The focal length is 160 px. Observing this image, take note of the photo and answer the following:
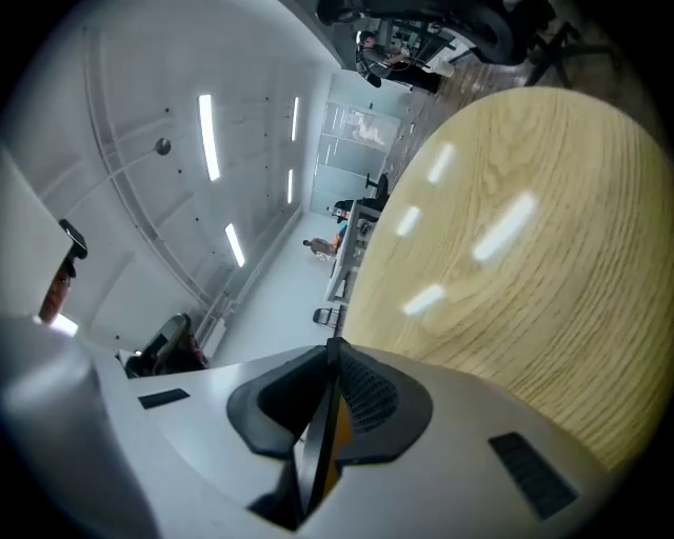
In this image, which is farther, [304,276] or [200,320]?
[304,276]

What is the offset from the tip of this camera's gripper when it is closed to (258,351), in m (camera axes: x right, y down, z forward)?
(-1.942, 2.083, 3.435)

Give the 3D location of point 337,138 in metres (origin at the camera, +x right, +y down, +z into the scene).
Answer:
(0.073, -4.098, 4.243)

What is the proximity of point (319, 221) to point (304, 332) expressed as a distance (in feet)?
13.922

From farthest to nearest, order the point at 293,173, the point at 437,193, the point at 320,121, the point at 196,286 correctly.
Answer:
the point at 293,173, the point at 320,121, the point at 196,286, the point at 437,193

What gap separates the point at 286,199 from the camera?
5.746m

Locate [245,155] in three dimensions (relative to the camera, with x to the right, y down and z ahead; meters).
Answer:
(-2.193, -2.754, 3.126)

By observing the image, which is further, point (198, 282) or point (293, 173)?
point (293, 173)

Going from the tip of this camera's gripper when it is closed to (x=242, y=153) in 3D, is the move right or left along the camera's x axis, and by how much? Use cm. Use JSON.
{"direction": "left", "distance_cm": 218.7}

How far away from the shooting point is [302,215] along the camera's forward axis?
6.288m

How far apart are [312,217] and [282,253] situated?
6.769 feet

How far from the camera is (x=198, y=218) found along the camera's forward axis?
8.294ft

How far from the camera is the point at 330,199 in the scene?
5.855 m

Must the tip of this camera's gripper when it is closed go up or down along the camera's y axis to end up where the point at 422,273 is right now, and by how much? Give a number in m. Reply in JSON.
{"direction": "up", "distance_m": 0.045}

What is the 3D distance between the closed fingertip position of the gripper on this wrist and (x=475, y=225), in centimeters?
17.7

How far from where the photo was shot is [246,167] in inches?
132.57

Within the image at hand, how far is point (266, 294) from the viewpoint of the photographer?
4.431 metres

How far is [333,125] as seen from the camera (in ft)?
12.976

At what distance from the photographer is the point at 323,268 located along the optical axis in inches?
206.90

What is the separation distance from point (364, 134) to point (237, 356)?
7.210 meters

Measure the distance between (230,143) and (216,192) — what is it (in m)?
1.086

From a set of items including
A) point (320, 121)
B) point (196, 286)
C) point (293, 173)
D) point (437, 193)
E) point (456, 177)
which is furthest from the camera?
point (293, 173)

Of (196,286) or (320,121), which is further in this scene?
(320,121)

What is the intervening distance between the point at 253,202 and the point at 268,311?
3219mm

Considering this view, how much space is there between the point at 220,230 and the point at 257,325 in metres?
2.637

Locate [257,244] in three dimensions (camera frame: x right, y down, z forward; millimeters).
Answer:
(-2508, -725, 4807)

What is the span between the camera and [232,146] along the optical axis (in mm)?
2585
